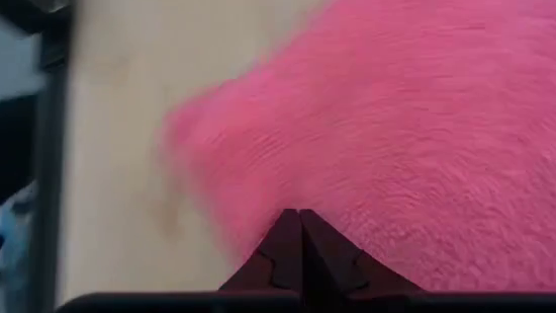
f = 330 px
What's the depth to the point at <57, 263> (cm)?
13.2 cm
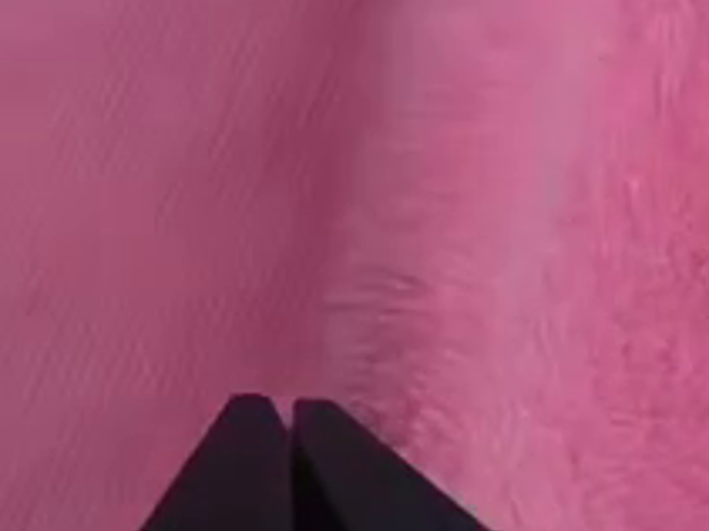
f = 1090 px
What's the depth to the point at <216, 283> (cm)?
17.5 cm
